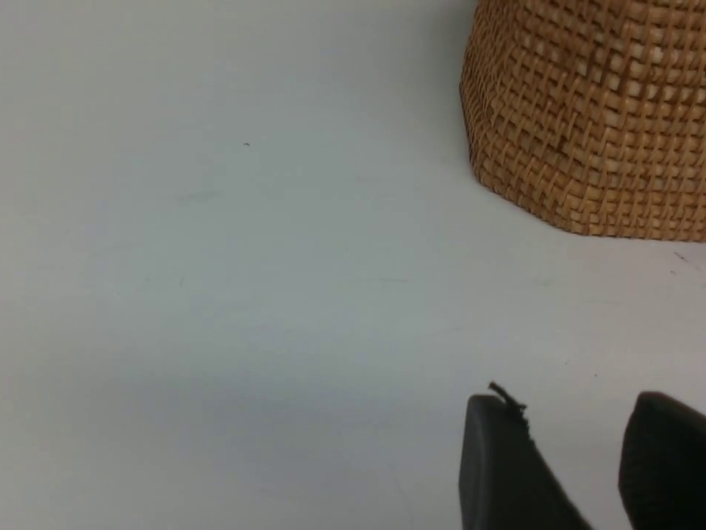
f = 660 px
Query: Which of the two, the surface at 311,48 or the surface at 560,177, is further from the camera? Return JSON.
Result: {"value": "surface at 311,48"}
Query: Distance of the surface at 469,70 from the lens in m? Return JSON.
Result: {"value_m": 0.379}
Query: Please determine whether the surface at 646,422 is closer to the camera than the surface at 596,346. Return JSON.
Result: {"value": true}
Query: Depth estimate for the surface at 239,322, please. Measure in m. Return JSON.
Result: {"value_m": 0.266}
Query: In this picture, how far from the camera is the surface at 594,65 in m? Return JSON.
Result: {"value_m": 0.274}
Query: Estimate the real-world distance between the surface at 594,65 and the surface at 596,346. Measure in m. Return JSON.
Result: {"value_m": 0.113}
